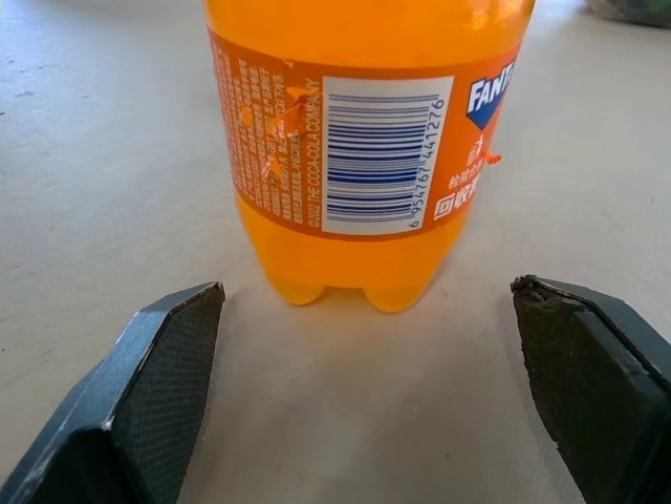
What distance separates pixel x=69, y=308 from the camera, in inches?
4.2 inches
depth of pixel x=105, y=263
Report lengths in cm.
11.7 centimeters
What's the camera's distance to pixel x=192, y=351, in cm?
7.6 centimeters
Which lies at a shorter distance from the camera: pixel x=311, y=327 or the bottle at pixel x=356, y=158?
The bottle at pixel x=356, y=158
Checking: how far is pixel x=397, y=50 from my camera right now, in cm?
6.5 centimeters
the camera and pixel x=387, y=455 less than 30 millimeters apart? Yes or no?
No
